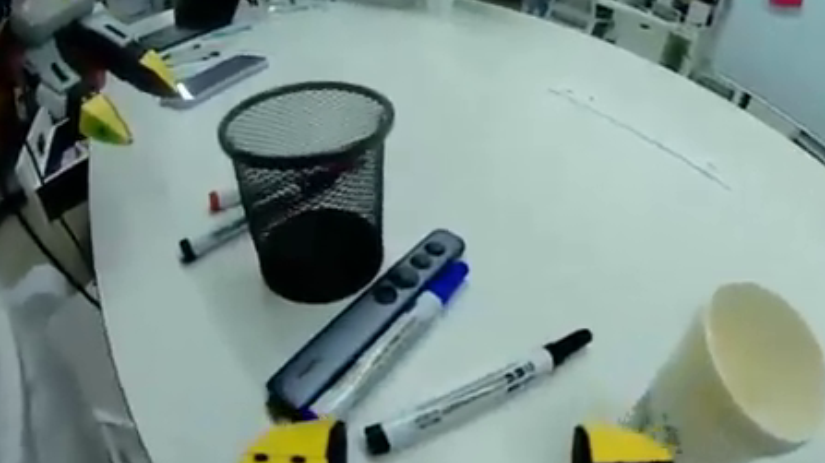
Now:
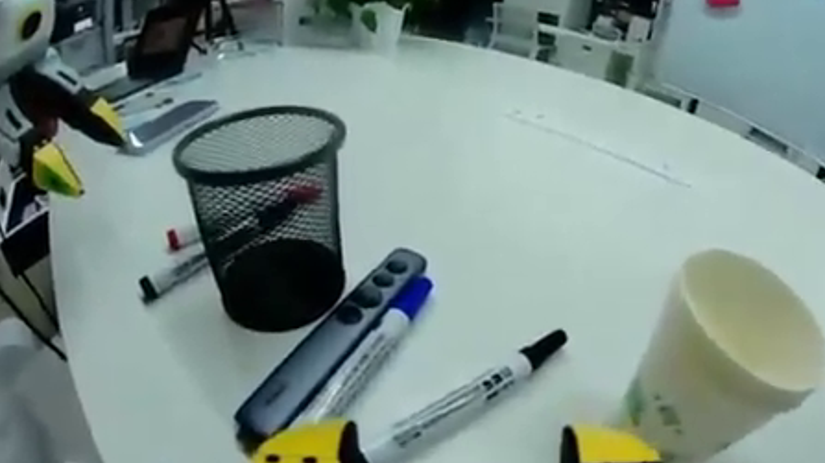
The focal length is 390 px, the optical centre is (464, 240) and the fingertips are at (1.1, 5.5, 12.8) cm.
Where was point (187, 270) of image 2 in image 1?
[227, 234]
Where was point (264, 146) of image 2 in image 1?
[311, 126]
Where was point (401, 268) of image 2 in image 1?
[439, 250]
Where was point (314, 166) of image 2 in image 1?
[360, 153]
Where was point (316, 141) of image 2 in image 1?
[363, 126]
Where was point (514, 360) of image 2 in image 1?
[537, 356]
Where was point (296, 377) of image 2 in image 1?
[328, 352]
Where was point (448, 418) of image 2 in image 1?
[468, 406]
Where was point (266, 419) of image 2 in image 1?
[297, 391]
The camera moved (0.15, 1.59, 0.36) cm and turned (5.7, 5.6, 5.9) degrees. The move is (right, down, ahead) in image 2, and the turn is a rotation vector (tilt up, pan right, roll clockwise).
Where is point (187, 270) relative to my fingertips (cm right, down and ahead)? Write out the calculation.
Same point in image 1: (227, 234)
Lens distortion: too large to triangulate
Depth by eye ~ 20.9 cm
Right of the camera ~ -18.3 cm
Down from the camera ~ 1.9 cm
From the fingertips = (right, down, depth) - fingertips = (-18.3, 1.9, 20.9) - (1.1, 5.5, 12.8) = (-19.4, -3.6, 8.1) cm
Between the fingers? no
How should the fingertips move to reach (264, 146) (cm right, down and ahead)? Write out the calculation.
Same point in image 1: (311, 126)
Lens distortion: too large to triangulate
Depth by eye ~ 20.5 cm
Right of the camera ~ -11.8 cm
Down from the camera ~ -5.6 cm
From the fingertips = (right, down, depth) - fingertips = (-11.8, -5.6, 20.5) - (1.1, 5.5, 12.8) = (-12.9, -11.1, 7.7) cm
Between the fingers? no
